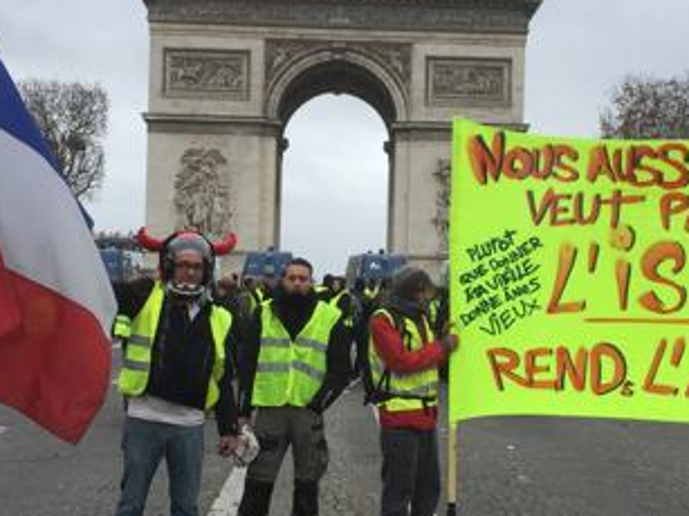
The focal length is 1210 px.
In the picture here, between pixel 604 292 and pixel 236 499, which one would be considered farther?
pixel 236 499

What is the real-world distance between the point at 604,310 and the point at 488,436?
659 centimetres

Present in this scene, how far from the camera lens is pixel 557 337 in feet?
20.8

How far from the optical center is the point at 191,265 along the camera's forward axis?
226 inches

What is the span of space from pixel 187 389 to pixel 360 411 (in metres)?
9.89

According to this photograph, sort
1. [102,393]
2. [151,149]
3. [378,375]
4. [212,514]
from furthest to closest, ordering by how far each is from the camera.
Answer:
[151,149] > [212,514] > [378,375] > [102,393]

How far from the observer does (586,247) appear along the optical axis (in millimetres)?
6403

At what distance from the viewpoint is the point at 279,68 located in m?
47.6

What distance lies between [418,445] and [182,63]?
42206 mm

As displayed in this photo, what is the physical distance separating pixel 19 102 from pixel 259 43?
1675 inches

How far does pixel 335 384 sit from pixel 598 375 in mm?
1393

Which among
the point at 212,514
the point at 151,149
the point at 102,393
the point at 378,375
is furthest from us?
the point at 151,149

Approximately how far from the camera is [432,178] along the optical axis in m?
46.9

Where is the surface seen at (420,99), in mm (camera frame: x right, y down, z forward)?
(2996, -6196, 47401)

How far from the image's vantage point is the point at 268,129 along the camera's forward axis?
47.1 meters

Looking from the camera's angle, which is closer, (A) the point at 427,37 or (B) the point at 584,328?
(B) the point at 584,328

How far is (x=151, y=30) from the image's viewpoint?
1863 inches

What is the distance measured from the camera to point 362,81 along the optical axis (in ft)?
167

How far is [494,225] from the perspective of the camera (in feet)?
21.1

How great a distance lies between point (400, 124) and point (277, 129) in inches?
192

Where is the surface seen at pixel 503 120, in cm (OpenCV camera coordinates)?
(615, -532, 4651)

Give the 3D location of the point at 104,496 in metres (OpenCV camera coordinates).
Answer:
(-1.72, 1.72, 8.66)

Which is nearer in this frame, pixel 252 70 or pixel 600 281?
pixel 600 281
